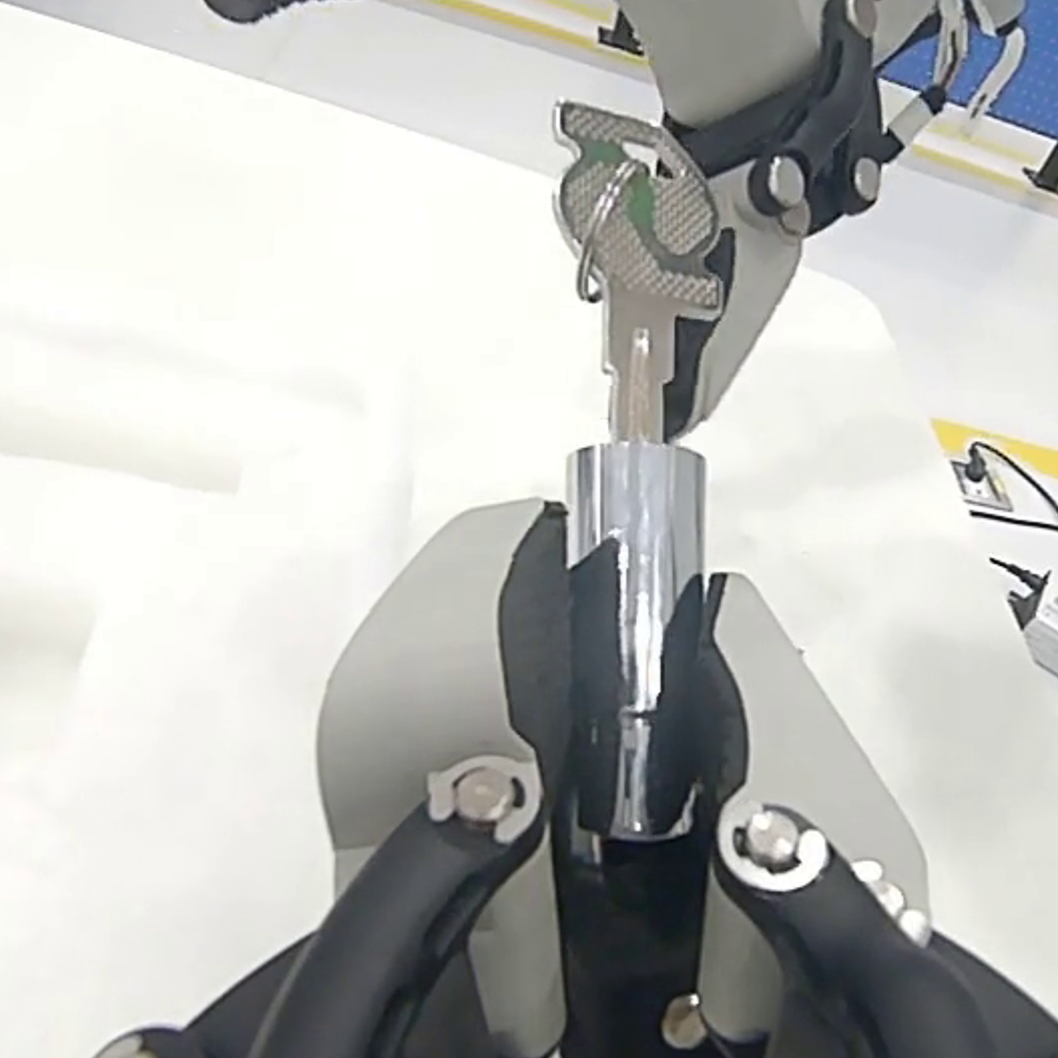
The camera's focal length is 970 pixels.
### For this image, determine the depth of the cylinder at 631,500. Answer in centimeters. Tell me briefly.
Somewhere near 12cm.

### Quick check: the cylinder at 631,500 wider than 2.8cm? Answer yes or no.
no

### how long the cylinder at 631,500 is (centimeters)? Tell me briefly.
Approximately 5cm.

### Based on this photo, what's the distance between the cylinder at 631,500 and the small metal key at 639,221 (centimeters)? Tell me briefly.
Best guess: 4cm.

